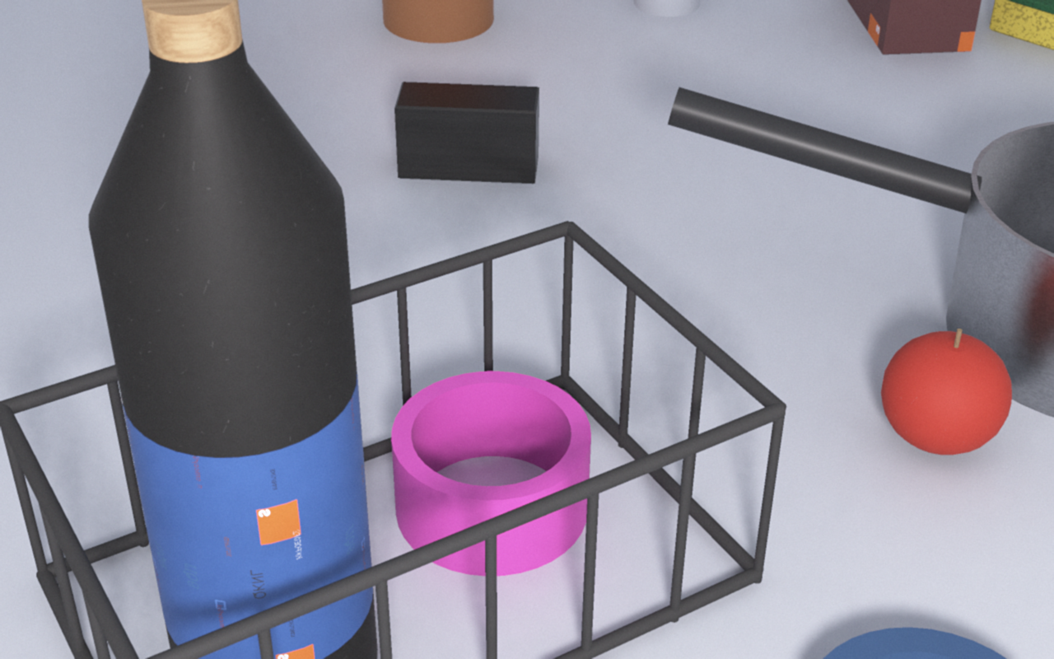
[request] How far does the camera sit from the block located at (x=467, y=132)?
[reply] 97.3 cm, roughly.
[request] How far does the camera sit from the bottle located at (x=235, y=345)?
[reply] 50.9 cm, roughly.
[request] How far does the camera sit from the spot at (x=960, y=313)?
[reply] 83.8 cm, roughly.
[request] How far does the camera sit from the spot at (x=650, y=298)?
[reply] 70.6 cm, roughly.
[request] How far does the camera sit from the spot at (x=161, y=561)?
[reply] 58.8 cm, roughly.
[request] How far does the camera sit from the spot at (x=527, y=110)?
[reply] 96.3 cm, roughly.
[request] Could you estimate how far the spot at (x=666, y=362) is from the camera?
[reply] About 83.9 cm from the camera.
[request] Is the spot at (x=440, y=638) nearer than 30 cm to the camera or not? Yes or no?
[reply] No.
